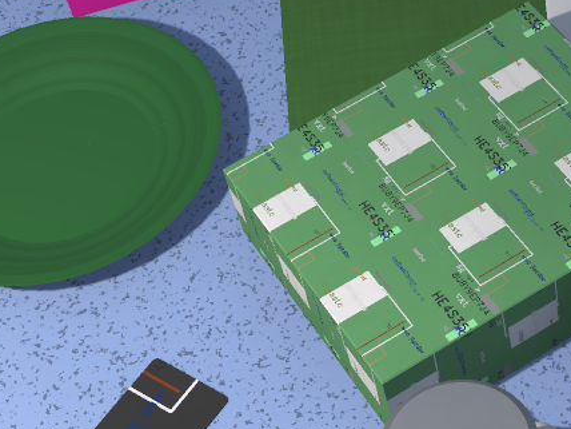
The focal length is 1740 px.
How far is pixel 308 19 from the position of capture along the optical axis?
3.675 feet

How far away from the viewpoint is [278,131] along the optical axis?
3.501 ft

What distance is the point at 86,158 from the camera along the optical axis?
1077mm

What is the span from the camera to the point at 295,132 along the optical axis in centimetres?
98.3

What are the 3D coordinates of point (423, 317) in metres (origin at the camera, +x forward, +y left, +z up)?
(0.891, -0.071, -0.053)

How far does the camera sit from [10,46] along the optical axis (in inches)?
44.32

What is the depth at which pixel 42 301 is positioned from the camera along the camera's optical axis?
1.020m

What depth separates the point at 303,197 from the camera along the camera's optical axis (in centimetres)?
95.4

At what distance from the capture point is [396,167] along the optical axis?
95.4cm

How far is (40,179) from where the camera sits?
1073 millimetres
